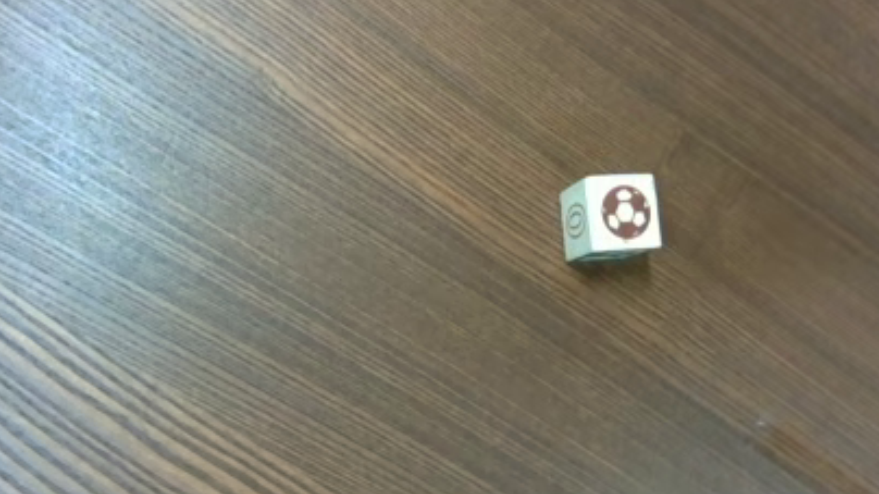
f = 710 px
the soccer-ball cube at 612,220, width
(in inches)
About 1.4 inches, judging by the image.
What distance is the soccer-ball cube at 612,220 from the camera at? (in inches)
It's roughly 10.9 inches from the lens.
